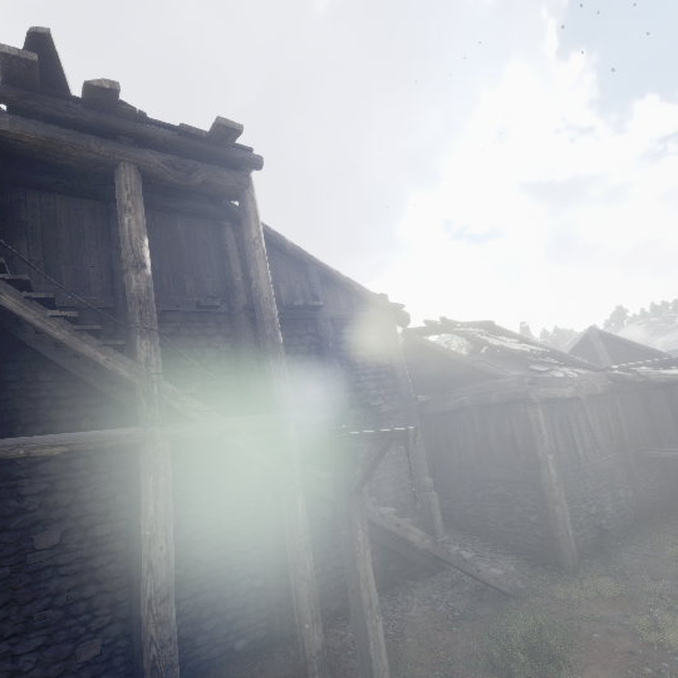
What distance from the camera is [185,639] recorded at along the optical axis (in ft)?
25.0

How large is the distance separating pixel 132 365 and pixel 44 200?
469cm

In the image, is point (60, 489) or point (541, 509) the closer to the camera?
point (60, 489)

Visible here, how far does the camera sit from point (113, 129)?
7.33 metres

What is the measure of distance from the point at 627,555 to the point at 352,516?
1074 centimetres

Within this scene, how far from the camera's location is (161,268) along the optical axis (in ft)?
30.9

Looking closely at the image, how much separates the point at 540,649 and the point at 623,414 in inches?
400

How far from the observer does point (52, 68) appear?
657 centimetres

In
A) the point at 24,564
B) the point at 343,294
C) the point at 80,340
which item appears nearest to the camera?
the point at 80,340

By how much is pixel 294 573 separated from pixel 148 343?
4712mm

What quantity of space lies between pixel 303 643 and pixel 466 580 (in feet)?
18.6

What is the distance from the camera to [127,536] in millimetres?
7586

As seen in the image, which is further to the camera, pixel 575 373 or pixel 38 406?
pixel 575 373

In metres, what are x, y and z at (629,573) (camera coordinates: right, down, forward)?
(7.59, 6.13, 9.99)

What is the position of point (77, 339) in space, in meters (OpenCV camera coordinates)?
(-4.01, 0.03, 6.25)

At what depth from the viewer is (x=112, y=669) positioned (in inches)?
272

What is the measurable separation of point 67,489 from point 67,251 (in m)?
4.73

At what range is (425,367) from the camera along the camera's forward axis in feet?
52.6

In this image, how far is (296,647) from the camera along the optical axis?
8.18m

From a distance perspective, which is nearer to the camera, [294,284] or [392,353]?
[294,284]

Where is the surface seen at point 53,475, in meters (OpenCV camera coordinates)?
(-5.20, 2.51, 7.30)

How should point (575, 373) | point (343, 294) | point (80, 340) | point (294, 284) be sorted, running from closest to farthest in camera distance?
point (80, 340) → point (294, 284) → point (343, 294) → point (575, 373)

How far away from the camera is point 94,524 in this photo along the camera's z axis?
7397 millimetres
